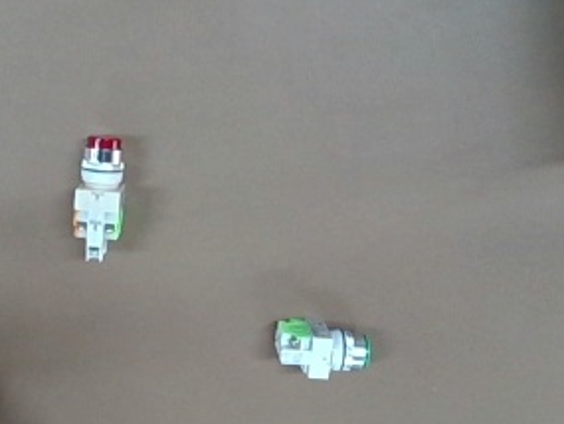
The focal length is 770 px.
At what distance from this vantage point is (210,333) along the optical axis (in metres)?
0.56

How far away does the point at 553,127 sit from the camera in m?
0.55

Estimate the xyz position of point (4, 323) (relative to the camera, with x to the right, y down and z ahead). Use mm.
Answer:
(-202, 82, 542)

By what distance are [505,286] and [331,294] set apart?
125mm

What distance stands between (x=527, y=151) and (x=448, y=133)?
5.7 cm

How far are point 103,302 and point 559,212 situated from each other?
1.078 ft

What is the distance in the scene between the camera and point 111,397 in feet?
1.85

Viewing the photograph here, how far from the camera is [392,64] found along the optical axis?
1.748 feet

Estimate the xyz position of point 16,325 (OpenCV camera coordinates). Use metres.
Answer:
(-0.194, 0.083, 0.543)

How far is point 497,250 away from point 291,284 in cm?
14.8

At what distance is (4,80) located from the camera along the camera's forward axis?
505 millimetres

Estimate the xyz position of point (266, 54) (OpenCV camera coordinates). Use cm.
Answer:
(-1.2, -10.7, 52.2)

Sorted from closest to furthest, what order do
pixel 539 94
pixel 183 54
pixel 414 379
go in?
pixel 183 54
pixel 539 94
pixel 414 379

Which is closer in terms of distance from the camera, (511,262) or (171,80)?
(171,80)

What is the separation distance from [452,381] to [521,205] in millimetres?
138

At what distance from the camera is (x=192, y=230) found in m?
0.54

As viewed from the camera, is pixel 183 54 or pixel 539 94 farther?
pixel 539 94

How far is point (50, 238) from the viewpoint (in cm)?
53.2

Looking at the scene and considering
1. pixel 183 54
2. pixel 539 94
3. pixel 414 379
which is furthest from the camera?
pixel 414 379

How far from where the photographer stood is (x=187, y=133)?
0.53 meters

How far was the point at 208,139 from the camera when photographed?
530 millimetres

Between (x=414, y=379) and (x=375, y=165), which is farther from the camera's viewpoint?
(x=414, y=379)

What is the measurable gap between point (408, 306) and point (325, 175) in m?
0.11
